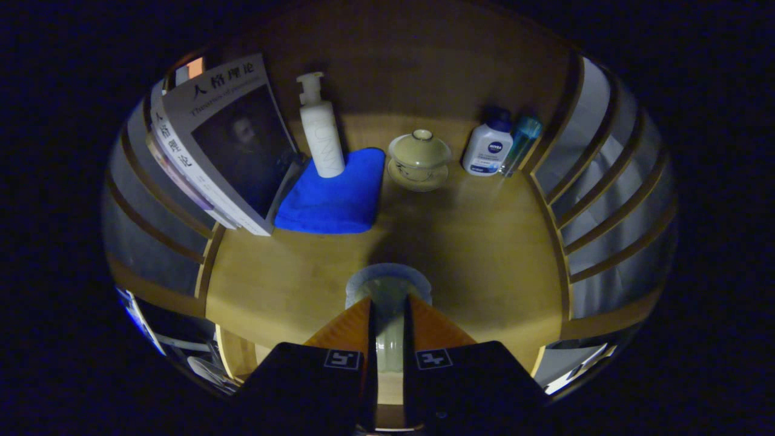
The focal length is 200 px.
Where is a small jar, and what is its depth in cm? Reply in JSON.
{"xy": [421, 155], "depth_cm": 23.8}
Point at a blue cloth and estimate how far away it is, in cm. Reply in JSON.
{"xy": [329, 204], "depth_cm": 26.1}
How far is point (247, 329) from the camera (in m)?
0.17
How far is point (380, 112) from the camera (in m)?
0.24
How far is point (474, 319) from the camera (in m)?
0.20
